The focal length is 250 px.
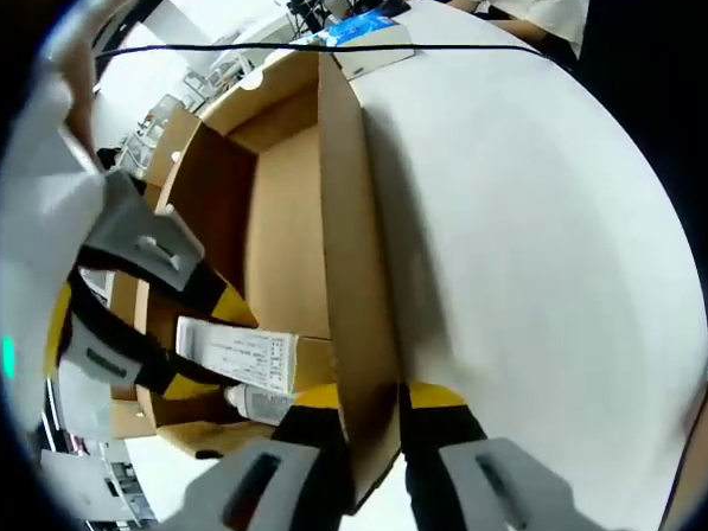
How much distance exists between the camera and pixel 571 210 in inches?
4.78

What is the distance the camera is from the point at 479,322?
13.3 cm

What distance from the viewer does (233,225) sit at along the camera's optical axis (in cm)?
23.6

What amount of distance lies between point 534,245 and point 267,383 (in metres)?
0.172

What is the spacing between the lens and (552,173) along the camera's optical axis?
5.23 inches

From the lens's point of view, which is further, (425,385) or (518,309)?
(518,309)

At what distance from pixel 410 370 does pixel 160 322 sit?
0.183 m

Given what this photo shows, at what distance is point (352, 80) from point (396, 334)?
0.987 feet

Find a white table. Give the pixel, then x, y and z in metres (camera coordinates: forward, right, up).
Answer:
(534, 223), at (0.132, 0.118, 0.029)

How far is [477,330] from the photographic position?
13.2 cm

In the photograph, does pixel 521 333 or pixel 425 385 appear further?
pixel 521 333

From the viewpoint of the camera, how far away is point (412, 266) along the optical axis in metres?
0.161

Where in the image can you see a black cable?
[332, 49]

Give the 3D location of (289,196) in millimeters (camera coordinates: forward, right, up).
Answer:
(223, -60, 65)

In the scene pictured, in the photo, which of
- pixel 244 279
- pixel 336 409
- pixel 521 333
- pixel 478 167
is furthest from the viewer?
pixel 244 279

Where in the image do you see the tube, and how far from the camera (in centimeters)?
(261, 404), 14.4 centimeters

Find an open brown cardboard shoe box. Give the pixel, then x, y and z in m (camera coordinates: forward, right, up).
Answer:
(285, 223), at (0.214, -0.061, 0.037)

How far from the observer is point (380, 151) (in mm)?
200

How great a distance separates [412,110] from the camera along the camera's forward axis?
200 millimetres

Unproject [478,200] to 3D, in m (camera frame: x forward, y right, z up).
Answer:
(0.153, 0.085, 0.045)

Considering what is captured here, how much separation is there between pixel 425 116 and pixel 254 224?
0.192 meters
